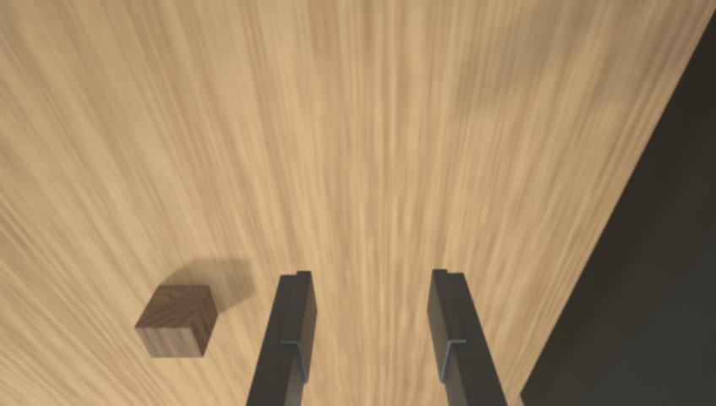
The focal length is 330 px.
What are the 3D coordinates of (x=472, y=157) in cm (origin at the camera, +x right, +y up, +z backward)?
(6.2, 2.4, -18.0)

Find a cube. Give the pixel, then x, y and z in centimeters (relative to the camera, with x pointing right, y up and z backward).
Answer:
(177, 321), at (-11.2, -7.4, -20.7)

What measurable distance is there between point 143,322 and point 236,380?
0.137 metres

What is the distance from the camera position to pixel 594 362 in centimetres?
56.3

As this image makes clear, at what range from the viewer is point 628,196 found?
475 mm

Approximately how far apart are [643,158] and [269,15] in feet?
1.707

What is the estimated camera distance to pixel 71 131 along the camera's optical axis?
16.4cm

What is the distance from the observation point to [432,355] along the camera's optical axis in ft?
0.967

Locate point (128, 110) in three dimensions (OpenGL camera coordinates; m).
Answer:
(-0.109, 0.044, -0.159)

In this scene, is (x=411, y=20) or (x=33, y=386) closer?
(x=411, y=20)

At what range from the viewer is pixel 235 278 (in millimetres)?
229

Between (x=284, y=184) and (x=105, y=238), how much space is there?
4.70 inches

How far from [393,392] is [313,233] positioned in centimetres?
21.9

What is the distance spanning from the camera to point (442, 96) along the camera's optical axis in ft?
0.526

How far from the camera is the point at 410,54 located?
0.488ft

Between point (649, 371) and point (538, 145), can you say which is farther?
point (649, 371)

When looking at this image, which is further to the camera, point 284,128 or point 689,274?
point 689,274

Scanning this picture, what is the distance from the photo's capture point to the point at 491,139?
0.572 ft
